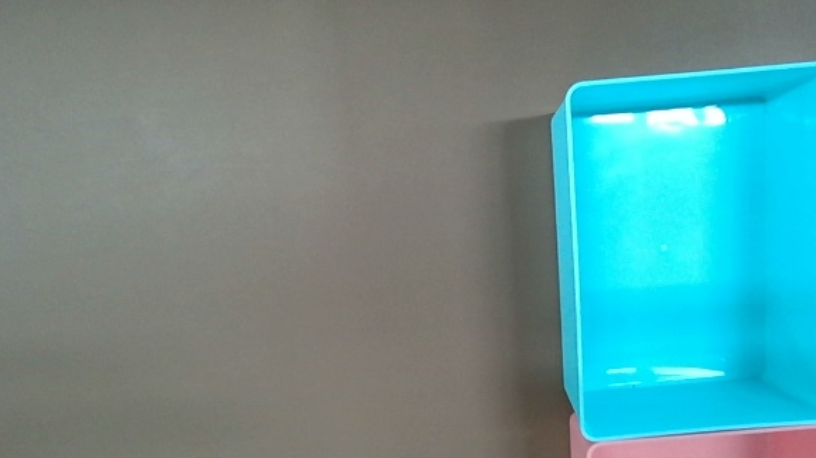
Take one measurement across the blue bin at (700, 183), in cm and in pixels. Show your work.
Actual span: about 32.0 cm
Opposite edges: (699, 72), (718, 429)
Apparent span = sqrt((718 - 699)^2 + (429 - 72)^2) = 358 px
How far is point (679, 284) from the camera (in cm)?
57.9
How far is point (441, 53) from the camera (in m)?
0.548
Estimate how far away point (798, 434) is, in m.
0.558
